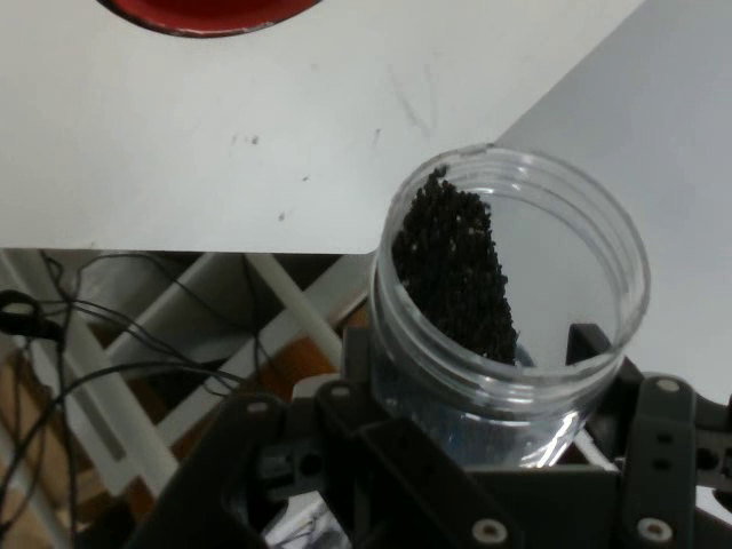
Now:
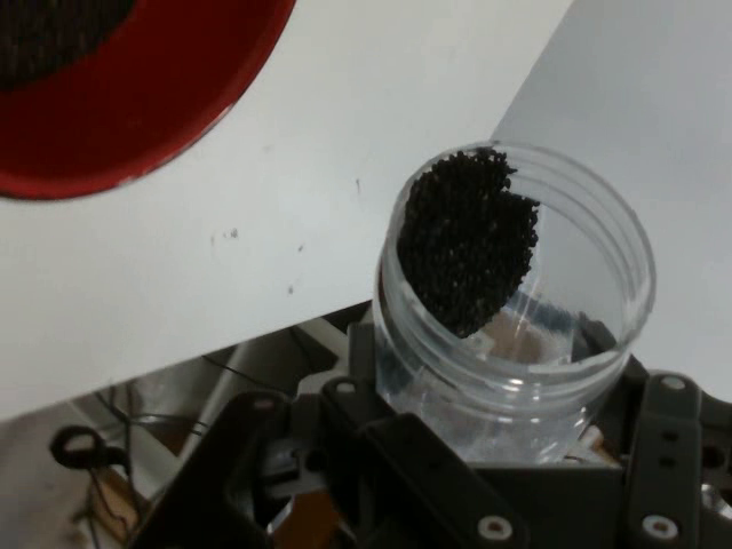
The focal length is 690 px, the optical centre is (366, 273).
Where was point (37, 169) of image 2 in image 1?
out of view
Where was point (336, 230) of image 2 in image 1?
[343, 174]
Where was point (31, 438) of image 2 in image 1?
out of view
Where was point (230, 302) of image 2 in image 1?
[226, 208]
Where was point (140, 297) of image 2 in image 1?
[150, 171]
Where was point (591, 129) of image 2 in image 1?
[594, 161]
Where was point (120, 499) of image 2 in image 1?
[22, 385]
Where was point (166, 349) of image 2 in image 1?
[154, 233]
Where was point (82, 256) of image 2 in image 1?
[116, 108]
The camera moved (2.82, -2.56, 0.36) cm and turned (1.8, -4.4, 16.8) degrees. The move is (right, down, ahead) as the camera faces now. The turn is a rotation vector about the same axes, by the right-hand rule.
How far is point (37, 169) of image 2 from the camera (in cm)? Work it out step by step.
In image 1: out of view, so can't triangulate
Depth ≈ 20.9 cm
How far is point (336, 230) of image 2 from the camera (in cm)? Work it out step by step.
In image 1: (343, 174)
Lens distortion: small
Without the rotation = (343, 174) rotated by (-1.8, 4.4, -16.8) degrees = (371, 199)
Parallax in x = 371 - 336 = 35 px
Pixels from centre = 371 - 366 = 5 px
Depth = (focal length · move right - pixels from centre · move ahead) / parallax = (690 · 2.82 - 5 · 0.36) / 35 = (1945.8 - 1.8) / 35 = 1944 / 35 = 55.5 cm
